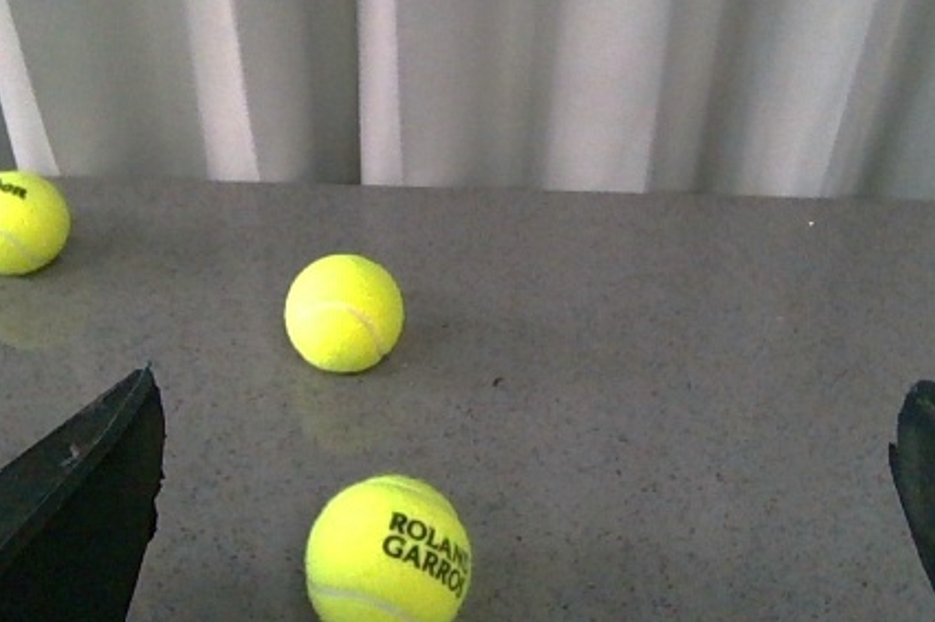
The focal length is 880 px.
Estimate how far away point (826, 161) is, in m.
0.70
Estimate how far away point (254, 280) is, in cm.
58.9
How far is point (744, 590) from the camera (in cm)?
39.1
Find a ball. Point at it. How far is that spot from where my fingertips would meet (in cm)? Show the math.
Where the fingertips would meet: at (511, 400), depth ≈ 10.0 cm
Ball: at (390, 546), depth ≈ 33.3 cm
Forward = object depth - fingertip depth = 33.3 - 10.0 = 23.3 cm
Right of the fingertips ≈ -2.8 cm
Down from the fingertips ≈ 10.8 cm
Distance = √(forward² + right² + down²) = √(23.3² + (-2.8)² + 10.8²) = 25.8 cm
